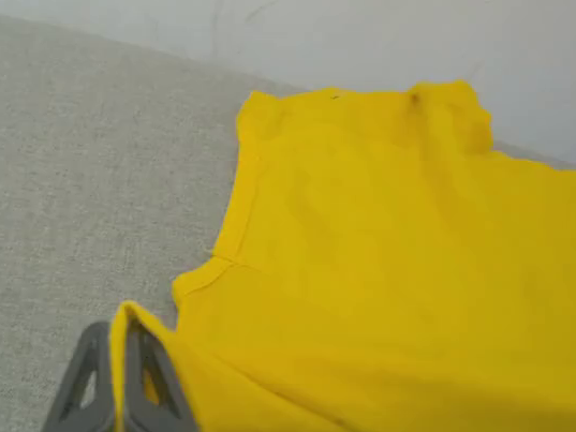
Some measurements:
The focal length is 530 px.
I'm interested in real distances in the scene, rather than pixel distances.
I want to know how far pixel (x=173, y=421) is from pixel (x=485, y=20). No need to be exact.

58 cm

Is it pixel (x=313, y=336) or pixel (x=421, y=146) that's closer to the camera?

pixel (x=313, y=336)

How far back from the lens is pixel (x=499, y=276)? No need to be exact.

30 cm

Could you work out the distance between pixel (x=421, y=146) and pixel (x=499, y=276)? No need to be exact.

11 cm

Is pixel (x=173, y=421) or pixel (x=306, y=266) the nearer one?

pixel (x=173, y=421)

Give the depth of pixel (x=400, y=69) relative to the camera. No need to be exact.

61 cm

